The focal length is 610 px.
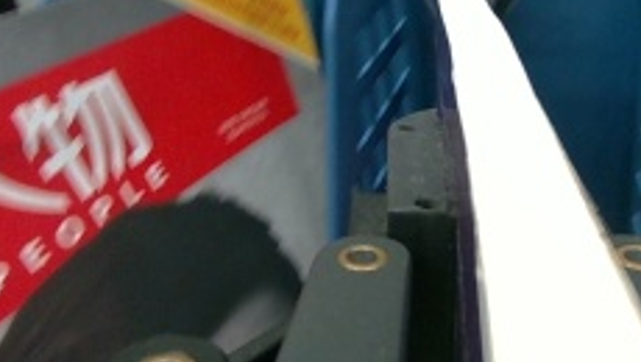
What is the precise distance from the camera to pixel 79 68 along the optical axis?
0.567 ft

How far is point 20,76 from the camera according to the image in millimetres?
163

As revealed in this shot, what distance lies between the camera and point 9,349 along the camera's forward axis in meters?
0.156

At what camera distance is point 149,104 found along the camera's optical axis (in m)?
0.186

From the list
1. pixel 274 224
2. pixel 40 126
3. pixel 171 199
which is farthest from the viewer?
pixel 274 224

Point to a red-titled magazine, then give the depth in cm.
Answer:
(32, 207), 16.3 cm

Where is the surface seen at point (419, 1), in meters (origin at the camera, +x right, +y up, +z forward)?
(0.035, 0.064, 0.209)

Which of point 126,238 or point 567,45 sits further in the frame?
point 567,45

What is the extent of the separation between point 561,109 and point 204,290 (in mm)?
139

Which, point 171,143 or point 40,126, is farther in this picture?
point 171,143

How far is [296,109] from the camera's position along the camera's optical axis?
223 mm

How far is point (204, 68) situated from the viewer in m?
0.198

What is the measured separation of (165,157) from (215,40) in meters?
0.042

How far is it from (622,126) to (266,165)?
130mm

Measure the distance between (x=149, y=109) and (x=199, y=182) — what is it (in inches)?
1.07

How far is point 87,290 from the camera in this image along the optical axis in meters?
0.171

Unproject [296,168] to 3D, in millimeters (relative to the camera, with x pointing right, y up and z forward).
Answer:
(-8, 5, 224)

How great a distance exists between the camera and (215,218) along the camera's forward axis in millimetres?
200
